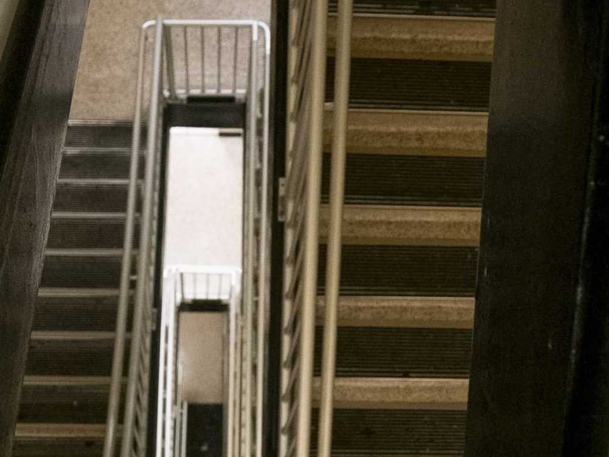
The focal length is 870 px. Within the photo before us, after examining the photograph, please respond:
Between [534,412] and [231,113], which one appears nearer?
[534,412]

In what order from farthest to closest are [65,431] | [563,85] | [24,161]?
[65,431], [24,161], [563,85]

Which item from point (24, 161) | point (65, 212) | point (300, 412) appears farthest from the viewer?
point (65, 212)

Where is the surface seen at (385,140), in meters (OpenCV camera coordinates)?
(0.29, -0.31, 3.21)

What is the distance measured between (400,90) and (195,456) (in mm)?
5573

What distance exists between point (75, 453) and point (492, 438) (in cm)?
399

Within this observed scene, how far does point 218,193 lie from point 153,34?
1480 mm

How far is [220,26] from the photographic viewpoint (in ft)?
19.1

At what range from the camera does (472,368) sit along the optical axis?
126cm

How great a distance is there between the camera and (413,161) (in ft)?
10.7

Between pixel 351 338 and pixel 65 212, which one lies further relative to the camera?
pixel 65 212

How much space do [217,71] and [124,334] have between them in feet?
10.0

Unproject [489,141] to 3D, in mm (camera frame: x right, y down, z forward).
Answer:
(262, -121, 1277)

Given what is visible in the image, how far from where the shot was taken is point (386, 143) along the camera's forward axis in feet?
10.6

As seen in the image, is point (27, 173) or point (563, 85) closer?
point (563, 85)

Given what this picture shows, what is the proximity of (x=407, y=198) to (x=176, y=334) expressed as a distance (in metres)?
4.76

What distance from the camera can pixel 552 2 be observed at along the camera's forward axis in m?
1.08

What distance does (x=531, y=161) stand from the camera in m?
1.13

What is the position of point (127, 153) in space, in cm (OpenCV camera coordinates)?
(-128, -53, 633)

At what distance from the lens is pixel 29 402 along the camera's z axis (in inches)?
196

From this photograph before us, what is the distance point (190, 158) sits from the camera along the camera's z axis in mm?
7372

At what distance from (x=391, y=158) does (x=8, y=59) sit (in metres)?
1.90

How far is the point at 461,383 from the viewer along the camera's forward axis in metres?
3.19
